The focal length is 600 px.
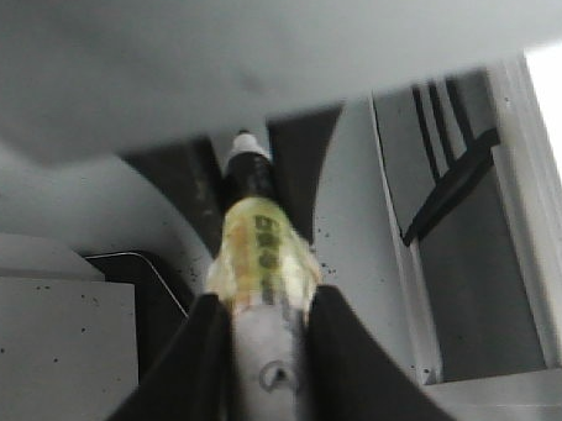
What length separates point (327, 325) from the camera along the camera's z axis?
98 millimetres

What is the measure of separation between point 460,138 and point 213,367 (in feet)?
1.280

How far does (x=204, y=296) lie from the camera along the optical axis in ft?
0.363

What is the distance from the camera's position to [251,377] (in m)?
0.096

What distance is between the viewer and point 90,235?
113.3 centimetres

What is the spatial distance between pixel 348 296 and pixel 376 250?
0.327ft

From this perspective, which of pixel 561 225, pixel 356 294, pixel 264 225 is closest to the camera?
pixel 264 225

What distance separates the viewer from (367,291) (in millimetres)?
1090

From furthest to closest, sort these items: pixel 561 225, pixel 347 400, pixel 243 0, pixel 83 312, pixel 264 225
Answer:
pixel 83 312, pixel 561 225, pixel 264 225, pixel 347 400, pixel 243 0

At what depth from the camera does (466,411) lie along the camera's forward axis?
20.92 inches

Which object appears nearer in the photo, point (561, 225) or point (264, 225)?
point (264, 225)

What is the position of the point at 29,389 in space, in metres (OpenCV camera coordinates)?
(-0.251, 0.178, 0.613)

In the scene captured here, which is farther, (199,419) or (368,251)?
(368,251)

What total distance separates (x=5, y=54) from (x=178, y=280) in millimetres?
1053

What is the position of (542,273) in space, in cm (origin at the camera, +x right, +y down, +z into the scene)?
(11.1, 2.6, 26.5)

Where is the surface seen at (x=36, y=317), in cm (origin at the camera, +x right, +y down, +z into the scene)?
(-25.7, 11.2, 64.1)

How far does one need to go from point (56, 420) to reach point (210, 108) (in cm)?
68.5

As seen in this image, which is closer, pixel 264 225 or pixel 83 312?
pixel 264 225

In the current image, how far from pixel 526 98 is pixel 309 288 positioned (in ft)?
0.672

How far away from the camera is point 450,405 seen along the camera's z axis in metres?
0.568

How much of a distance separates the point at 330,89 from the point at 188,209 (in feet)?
0.298

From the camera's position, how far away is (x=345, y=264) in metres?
1.108

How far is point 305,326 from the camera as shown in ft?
0.355
